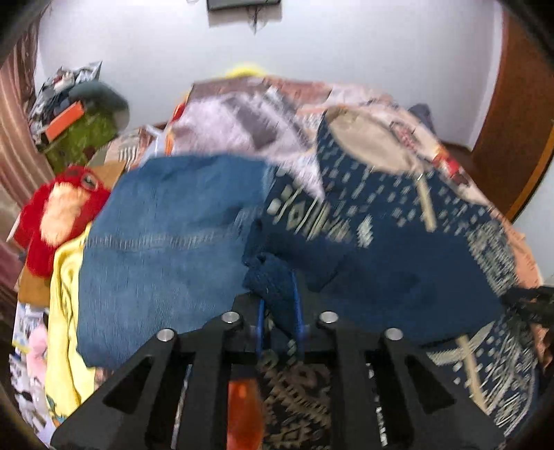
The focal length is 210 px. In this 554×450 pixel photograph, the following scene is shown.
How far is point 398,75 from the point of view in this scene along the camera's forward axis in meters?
1.006

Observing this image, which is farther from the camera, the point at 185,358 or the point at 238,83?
the point at 238,83

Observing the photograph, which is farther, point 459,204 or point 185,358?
point 459,204

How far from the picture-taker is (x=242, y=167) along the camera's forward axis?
215 millimetres

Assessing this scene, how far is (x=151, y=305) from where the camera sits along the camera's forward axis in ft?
0.435

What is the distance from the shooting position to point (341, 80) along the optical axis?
1.090 metres

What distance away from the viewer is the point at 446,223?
0.749ft

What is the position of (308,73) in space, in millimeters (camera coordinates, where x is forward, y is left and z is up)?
(1058, -193, 917)

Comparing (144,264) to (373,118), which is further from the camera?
(373,118)

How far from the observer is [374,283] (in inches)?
5.64

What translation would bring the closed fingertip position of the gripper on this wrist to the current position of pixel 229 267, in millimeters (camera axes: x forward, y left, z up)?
(40, 40, -2)

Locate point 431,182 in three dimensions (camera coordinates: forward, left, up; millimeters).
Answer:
(247, -227, 60)

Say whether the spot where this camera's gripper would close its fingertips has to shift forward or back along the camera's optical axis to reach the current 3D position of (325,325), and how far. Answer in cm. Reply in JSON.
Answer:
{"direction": "back", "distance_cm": 6.1}

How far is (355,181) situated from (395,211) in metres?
0.074

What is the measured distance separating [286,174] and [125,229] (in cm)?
16.8

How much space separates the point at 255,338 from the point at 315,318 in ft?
0.080

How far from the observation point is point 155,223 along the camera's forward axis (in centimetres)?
19.1

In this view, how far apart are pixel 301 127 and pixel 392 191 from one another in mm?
299

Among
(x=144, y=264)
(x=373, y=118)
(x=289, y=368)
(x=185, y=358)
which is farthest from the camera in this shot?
(x=373, y=118)

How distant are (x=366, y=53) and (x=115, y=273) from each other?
1.519 meters

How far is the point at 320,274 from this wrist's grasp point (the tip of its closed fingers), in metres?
0.037

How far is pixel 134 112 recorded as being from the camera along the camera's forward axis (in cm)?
109.3

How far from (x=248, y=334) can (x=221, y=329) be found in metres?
0.010

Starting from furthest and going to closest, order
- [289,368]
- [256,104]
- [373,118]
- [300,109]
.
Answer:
[300,109] > [256,104] > [373,118] > [289,368]

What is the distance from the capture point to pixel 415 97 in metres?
1.114

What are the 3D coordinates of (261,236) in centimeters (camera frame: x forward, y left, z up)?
(14.5, 1.1, -0.9)

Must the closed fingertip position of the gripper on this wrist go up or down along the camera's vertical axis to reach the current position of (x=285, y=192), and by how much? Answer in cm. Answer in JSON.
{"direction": "up", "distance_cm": 6.0}
